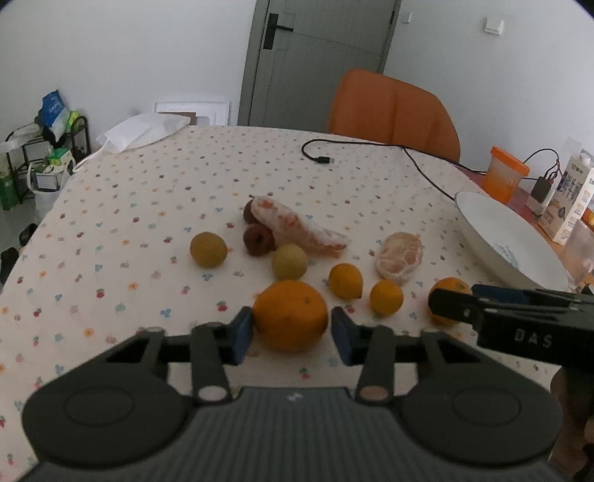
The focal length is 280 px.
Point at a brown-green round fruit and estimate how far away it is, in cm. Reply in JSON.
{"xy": [207, 246], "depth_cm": 18.5}
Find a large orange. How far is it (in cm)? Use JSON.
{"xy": [289, 312], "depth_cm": 13.3}
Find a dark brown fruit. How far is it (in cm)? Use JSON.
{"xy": [258, 238], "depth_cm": 20.4}
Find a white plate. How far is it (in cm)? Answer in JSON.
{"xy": [502, 240], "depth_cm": 31.7}
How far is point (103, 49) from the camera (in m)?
0.969
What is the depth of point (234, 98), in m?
1.438
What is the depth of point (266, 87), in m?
1.427
